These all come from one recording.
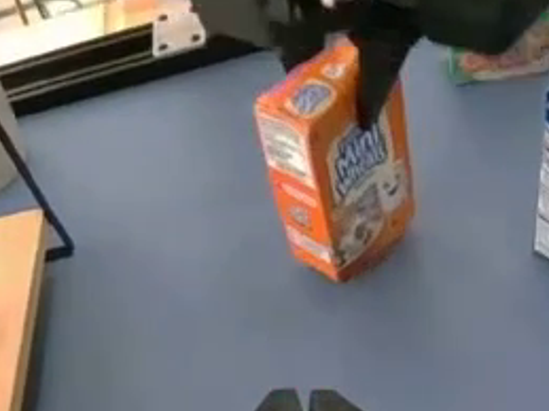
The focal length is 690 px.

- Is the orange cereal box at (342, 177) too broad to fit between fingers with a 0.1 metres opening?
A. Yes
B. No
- B. No
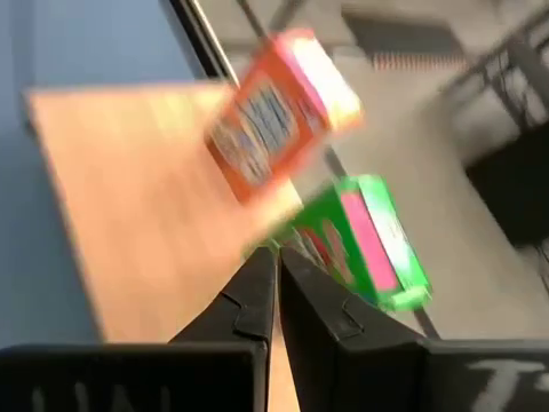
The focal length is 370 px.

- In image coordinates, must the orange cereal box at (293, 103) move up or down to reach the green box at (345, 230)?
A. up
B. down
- B. down
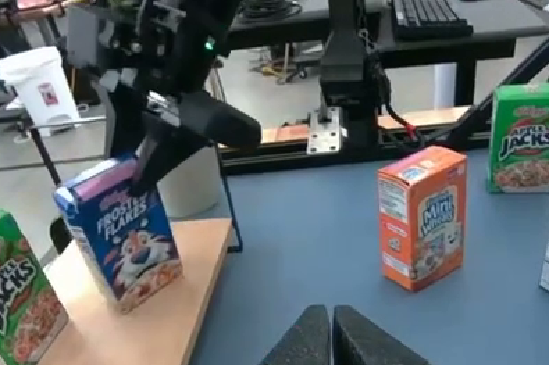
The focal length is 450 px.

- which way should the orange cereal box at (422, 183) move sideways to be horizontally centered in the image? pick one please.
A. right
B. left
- B. left
